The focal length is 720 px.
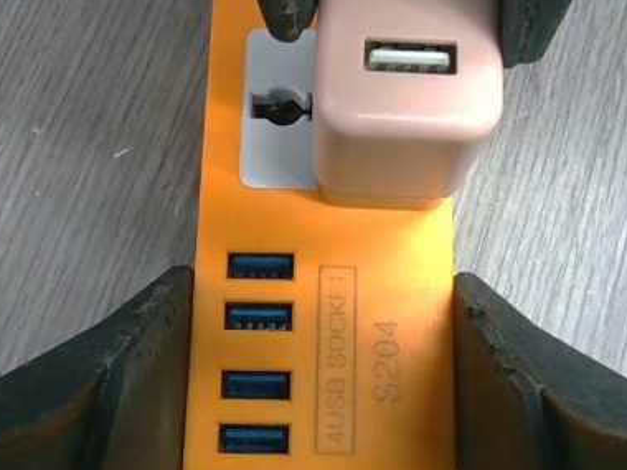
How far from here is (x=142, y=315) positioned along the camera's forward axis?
0.116 metres

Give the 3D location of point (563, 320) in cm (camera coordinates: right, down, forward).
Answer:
(5.7, 1.9, 16.1)

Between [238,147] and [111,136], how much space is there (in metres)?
0.046

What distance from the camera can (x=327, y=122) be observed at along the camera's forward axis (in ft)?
0.314

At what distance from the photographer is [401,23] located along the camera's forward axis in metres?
0.095

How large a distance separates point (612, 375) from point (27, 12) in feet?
0.519

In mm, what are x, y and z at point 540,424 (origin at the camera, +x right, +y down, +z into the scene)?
(25, 21, 80)

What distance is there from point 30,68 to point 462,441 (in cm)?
13.2

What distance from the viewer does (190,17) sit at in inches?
6.96

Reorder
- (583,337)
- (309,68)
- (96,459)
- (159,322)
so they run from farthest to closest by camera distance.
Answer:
1. (583,337)
2. (309,68)
3. (159,322)
4. (96,459)

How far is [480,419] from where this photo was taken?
0.111 meters

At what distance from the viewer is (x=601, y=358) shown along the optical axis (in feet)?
0.523

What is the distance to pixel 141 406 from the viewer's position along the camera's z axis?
0.104 m

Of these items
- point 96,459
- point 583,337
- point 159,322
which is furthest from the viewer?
point 583,337

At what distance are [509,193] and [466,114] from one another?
0.079 metres

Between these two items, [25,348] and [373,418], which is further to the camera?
[25,348]

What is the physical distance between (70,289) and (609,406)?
123 mm

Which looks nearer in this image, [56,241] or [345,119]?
[345,119]

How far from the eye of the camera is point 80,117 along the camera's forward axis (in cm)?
17.2

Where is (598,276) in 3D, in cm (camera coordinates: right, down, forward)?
(6.6, 0.9, 16.3)

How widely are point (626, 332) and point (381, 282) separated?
0.217 ft

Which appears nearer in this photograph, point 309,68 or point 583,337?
point 309,68

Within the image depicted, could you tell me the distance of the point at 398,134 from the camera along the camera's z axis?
0.310ft
